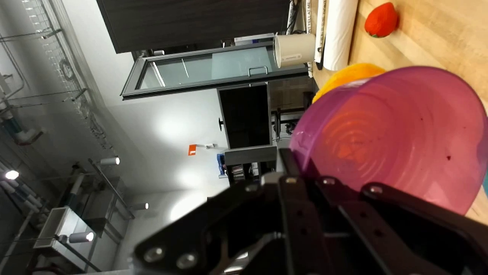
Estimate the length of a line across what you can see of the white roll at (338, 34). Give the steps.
Physical span ≈ 5.2 cm
Edges: (325, 33), (351, 36)
Span in pixels = sqrt((351 - 325)^2 + (36 - 33)^2) = 26 px
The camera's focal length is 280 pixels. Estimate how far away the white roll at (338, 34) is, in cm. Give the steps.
Distance = focal length * physical span / span in pixels = 280 * 5.2 / 26 = 56.0 cm
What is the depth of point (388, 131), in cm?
18.8
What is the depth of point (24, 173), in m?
4.27
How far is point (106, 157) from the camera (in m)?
5.12
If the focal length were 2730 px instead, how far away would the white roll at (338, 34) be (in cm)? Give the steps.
Distance = focal length * physical span / span in pixels = 2730 * 5.2 / 26 = 546.0 cm
